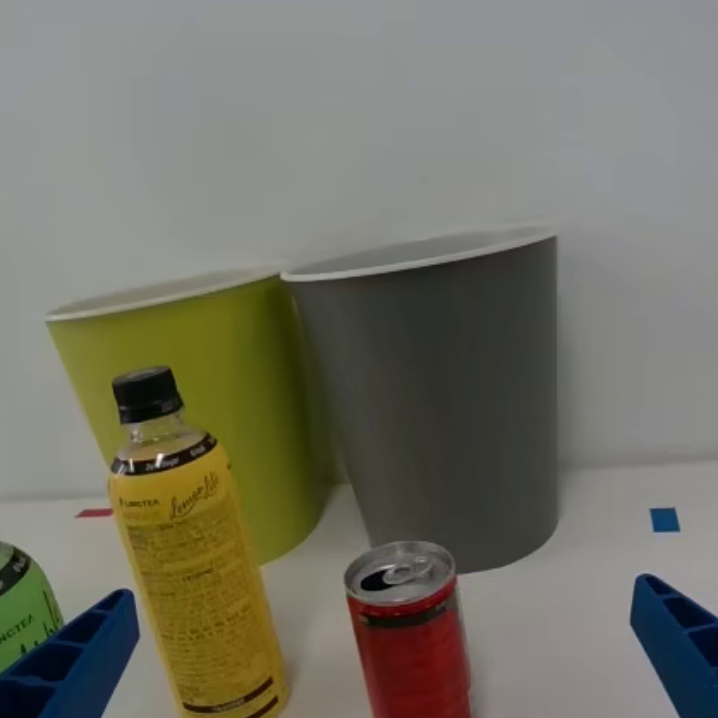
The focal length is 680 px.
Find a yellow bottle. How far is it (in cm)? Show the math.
Location: (194, 578)
Opposite edges: (132, 572), (247, 535)
Size in the image = sqrt((247 - 132)^2 + (572 - 535)^2) = 121 px
Real size ≈ 6.1 cm
Depth = focal length * real size / size in the image = 680 * 6.1 / 121 = 34.3 cm
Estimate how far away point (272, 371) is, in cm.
52.5
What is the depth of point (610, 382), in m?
0.597
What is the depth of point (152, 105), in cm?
60.4
